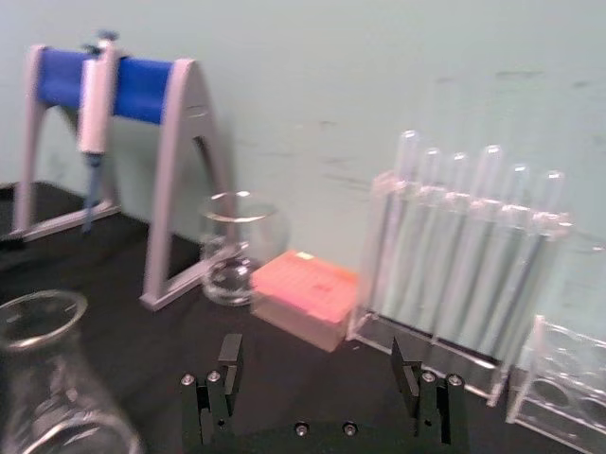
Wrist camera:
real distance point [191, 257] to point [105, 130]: 20.9 cm
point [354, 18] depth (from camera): 36.8 cm
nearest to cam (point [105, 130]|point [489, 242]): Point [489, 242]
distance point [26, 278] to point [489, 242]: 54.1 cm
